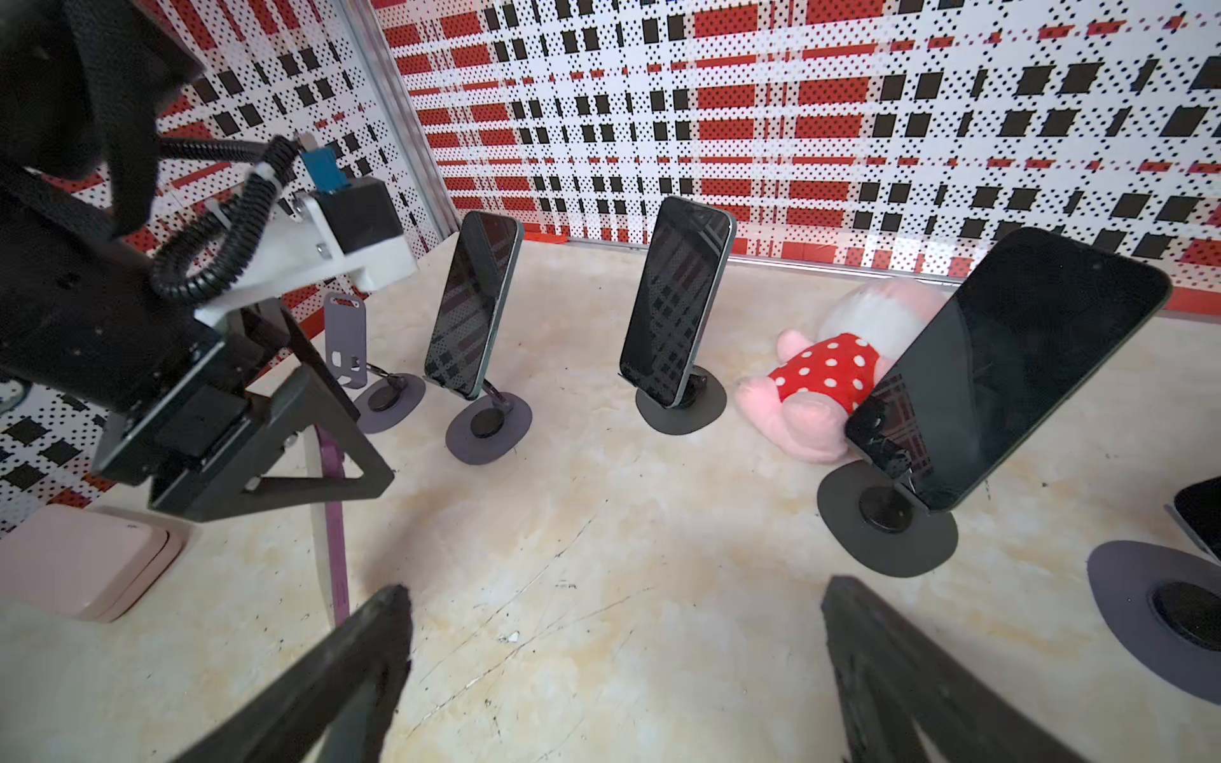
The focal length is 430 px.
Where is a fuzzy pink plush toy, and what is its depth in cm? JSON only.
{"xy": [799, 404], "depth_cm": 28.9}
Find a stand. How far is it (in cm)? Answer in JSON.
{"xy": [900, 538], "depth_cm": 28.9}
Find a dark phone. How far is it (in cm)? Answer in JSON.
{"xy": [1053, 300], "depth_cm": 21.7}
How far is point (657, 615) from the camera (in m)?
0.284
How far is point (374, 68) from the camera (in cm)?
64.8
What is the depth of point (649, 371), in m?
0.358
